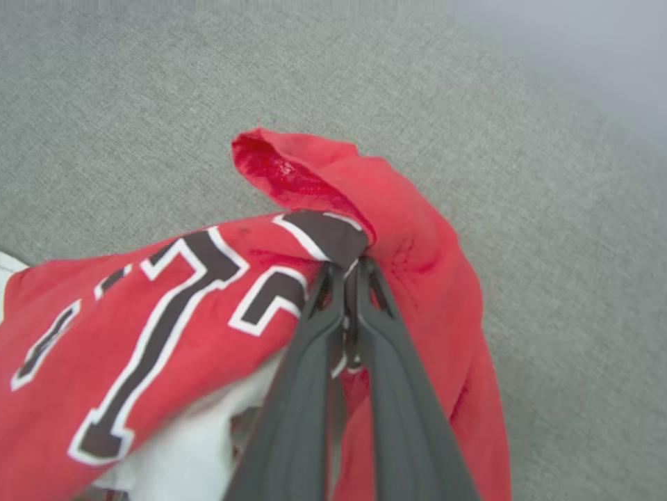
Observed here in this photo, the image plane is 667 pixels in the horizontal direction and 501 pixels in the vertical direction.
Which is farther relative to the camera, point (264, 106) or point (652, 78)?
point (652, 78)

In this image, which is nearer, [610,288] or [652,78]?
[610,288]

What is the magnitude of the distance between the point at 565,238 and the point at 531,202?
0.091 ft

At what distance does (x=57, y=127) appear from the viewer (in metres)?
0.193

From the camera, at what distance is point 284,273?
0.094m

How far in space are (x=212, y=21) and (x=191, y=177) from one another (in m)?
0.109

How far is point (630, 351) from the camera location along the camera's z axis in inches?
6.82

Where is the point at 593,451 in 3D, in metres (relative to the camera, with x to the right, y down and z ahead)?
(0.130, 0.101, 0.161)

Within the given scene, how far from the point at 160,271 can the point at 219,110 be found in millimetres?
137

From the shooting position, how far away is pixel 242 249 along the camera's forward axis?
96 mm

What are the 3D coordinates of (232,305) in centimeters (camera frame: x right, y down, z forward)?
(-2.6, 1.4, 8.7)

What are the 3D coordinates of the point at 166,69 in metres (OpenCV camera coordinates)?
(-0.100, -0.108, 0.203)

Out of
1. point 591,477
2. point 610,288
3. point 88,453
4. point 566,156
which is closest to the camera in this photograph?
point 88,453

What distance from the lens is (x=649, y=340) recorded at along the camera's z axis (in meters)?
0.175

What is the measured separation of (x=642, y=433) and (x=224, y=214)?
247 mm

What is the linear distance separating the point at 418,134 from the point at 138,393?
184 millimetres

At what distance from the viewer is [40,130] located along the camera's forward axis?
0.193 metres

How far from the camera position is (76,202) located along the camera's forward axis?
0.601 feet

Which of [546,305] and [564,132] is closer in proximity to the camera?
[546,305]

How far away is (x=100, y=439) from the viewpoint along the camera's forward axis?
0.081m

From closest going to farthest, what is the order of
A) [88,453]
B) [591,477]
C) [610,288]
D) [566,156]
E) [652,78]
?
1. [88,453]
2. [591,477]
3. [610,288]
4. [566,156]
5. [652,78]

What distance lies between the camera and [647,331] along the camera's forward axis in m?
0.176
